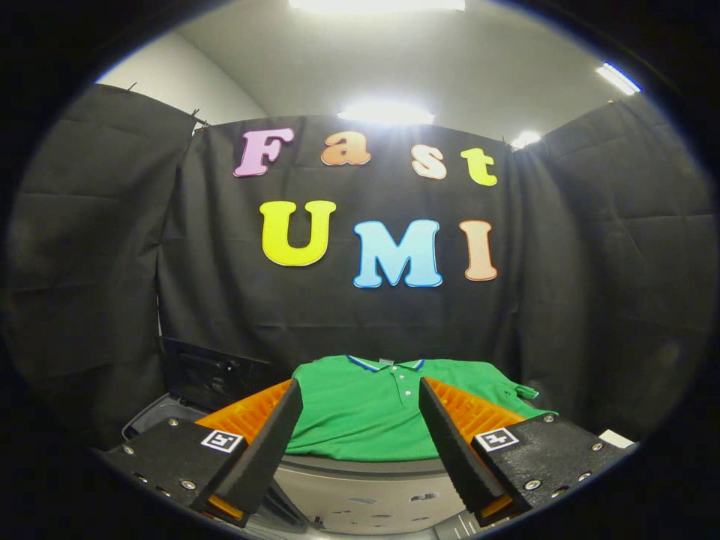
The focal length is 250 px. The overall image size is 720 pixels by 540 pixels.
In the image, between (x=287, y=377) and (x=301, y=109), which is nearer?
(x=287, y=377)

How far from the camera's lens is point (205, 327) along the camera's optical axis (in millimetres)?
867

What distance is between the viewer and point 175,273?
83.9 cm

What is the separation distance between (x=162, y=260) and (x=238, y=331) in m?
0.502

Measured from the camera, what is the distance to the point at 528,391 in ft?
0.903

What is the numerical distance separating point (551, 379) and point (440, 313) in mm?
573

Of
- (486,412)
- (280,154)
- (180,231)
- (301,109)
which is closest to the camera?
(486,412)

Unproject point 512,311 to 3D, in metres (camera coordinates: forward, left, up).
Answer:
(0.897, -0.655, -0.199)

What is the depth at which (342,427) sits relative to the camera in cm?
23.6

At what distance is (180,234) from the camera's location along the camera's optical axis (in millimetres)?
855

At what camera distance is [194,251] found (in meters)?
0.874

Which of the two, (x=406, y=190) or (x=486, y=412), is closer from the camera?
(x=486, y=412)

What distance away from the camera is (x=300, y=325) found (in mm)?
937

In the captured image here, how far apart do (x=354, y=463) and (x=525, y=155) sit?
4.724 ft

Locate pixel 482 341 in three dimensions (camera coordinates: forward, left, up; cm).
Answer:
(91.3, -52.2, -34.6)

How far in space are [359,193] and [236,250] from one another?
58.6 centimetres

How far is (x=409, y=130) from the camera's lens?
3.481 ft
